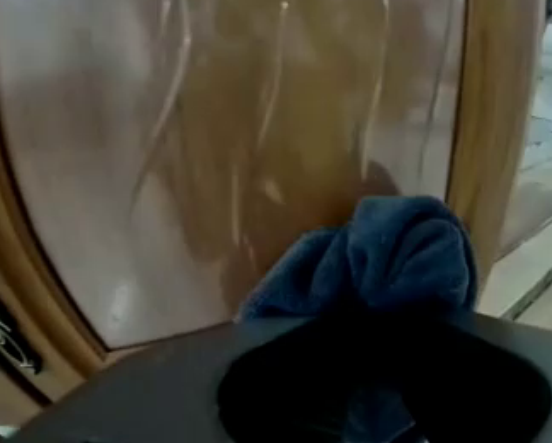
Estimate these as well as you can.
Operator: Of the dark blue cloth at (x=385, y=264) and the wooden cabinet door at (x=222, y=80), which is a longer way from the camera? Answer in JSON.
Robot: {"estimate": "dark blue cloth"}
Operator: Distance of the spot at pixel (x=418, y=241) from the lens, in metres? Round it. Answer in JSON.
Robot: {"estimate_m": 0.09}
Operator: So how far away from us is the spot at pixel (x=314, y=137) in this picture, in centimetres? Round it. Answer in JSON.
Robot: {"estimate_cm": 8}
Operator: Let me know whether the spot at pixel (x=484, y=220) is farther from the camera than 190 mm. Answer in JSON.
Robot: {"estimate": false}
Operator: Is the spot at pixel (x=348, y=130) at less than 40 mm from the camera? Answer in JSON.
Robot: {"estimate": false}
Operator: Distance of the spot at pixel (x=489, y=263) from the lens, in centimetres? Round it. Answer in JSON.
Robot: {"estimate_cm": 14}
